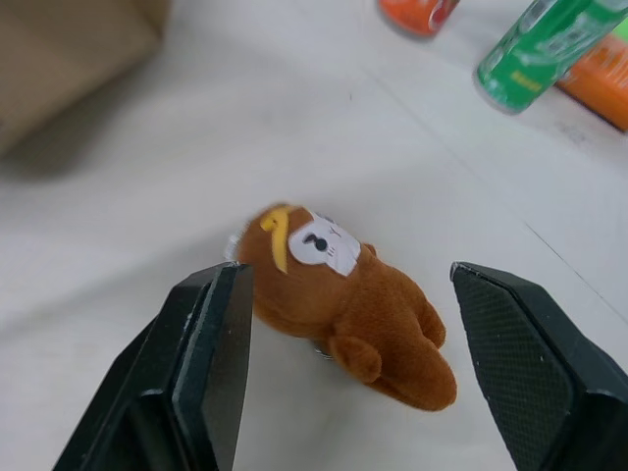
1. Tell me how far it is between the point at 510,380 and the brown bear plush @ 343,299. A rough figure will do.
~3 inches
2. From where the camera stands, is the point at 411,44 or the brown bear plush @ 343,299 closer?
The brown bear plush @ 343,299
3. I'm wondering how far the point at 411,44 is from the point at 509,381. A rough figure will do.
~12 inches
4. How far does the point at 56,192 lie from the point of view of this shot? A rough figure will do.
~7 inches
5. Which one is closer up, the point at 332,346 or the point at 350,97?
The point at 332,346
6. Along the viewing direction, how far away is the point at 340,264? A rough figure will do.
~6 inches
